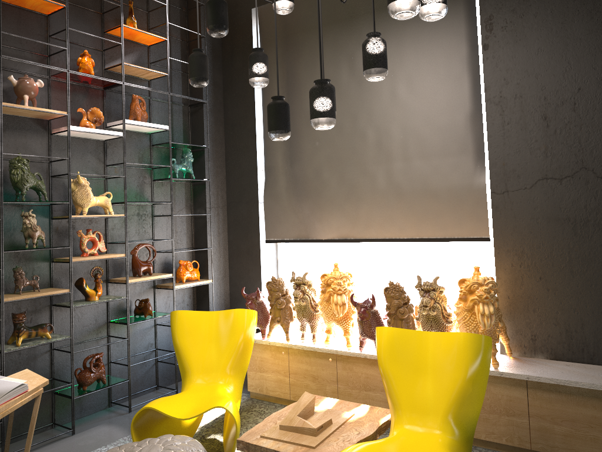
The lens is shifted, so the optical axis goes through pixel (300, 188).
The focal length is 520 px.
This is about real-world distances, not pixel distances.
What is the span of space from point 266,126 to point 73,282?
7.44 ft

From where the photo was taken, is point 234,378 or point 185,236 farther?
point 185,236

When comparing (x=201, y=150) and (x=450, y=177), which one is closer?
(x=450, y=177)

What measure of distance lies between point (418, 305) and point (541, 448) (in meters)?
1.19

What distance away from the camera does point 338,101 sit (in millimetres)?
4724

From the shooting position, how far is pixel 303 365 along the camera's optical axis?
414cm

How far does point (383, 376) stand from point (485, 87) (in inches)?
84.9

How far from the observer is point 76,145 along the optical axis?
4315mm

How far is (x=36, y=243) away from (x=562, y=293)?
3.74 metres

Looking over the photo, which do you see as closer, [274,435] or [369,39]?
[369,39]

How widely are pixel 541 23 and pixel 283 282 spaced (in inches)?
107

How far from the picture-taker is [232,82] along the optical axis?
5.48 m

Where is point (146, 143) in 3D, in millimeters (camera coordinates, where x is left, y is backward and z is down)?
(1461, -4903, -423)

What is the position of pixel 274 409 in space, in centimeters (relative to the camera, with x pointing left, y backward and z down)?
(22, -419, 178)

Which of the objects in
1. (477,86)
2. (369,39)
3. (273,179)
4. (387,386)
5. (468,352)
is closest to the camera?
(369,39)

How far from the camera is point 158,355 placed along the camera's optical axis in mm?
4858

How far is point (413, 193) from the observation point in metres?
4.28

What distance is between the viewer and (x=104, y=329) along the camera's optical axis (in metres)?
4.42

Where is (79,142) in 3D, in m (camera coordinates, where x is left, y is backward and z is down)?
(1.85, -4.34, -0.38)

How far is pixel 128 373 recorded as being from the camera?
168 inches

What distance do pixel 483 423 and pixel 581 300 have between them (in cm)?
102

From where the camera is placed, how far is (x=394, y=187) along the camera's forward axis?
14.4ft

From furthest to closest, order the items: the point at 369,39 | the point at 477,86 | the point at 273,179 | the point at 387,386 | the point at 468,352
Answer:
the point at 273,179 → the point at 477,86 → the point at 387,386 → the point at 468,352 → the point at 369,39
